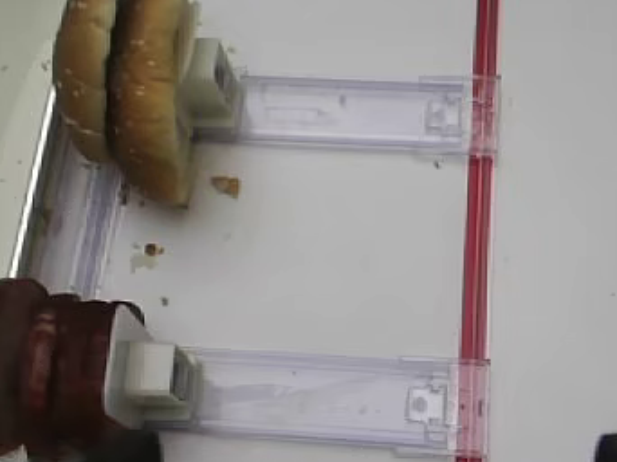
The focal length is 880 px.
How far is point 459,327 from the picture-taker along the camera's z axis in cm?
35.6

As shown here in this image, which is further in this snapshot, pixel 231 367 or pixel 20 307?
pixel 231 367

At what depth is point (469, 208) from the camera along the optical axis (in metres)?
0.376

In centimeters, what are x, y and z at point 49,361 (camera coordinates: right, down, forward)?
(-8.8, 4.5, 31.1)

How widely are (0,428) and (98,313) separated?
0.050m

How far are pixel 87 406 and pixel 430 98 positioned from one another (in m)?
0.199

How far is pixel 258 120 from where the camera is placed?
403mm

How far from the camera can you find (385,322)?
36.1 cm

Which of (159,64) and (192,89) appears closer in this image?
(159,64)

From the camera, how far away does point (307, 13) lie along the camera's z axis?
42.2 cm

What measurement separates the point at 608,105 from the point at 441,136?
0.076m

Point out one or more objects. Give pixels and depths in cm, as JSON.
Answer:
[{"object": "patties", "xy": [33, 367], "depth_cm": 30.7}]

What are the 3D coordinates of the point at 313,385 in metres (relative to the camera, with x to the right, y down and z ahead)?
(0.002, 0.062, 0.354)

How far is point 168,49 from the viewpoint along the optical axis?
13.08 inches

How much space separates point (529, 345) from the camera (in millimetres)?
350

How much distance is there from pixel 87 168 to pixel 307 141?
98mm

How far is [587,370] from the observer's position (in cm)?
34.4

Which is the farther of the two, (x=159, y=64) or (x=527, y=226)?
(x=527, y=226)
